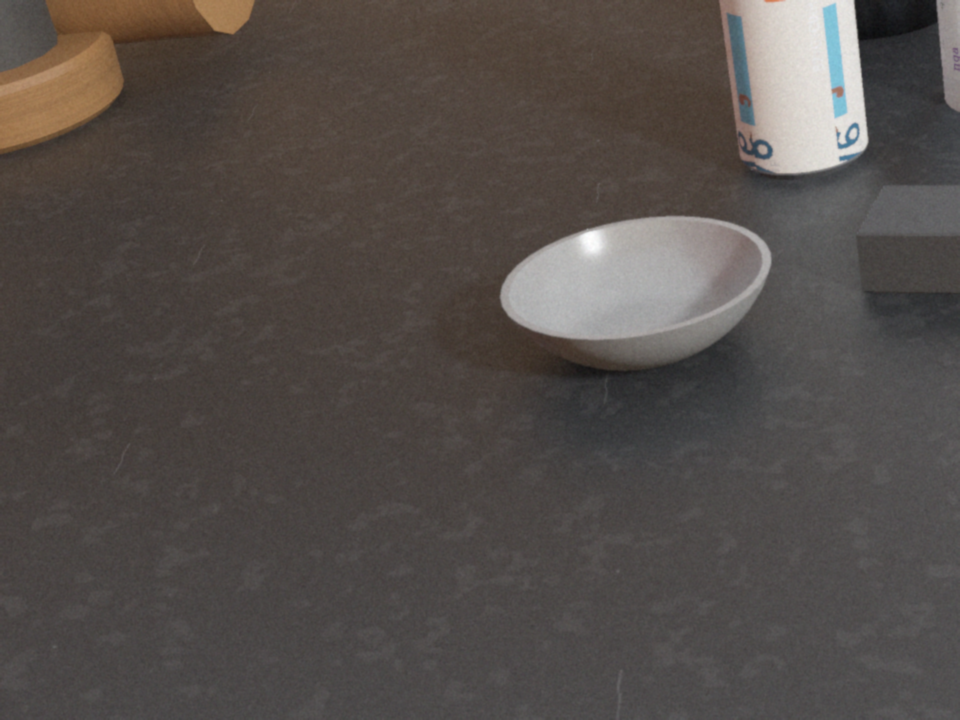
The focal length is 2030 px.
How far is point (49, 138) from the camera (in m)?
1.058
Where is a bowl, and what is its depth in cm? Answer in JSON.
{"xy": [637, 290], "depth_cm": 75.9}
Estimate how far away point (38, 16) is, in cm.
107.0
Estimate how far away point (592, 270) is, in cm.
76.2
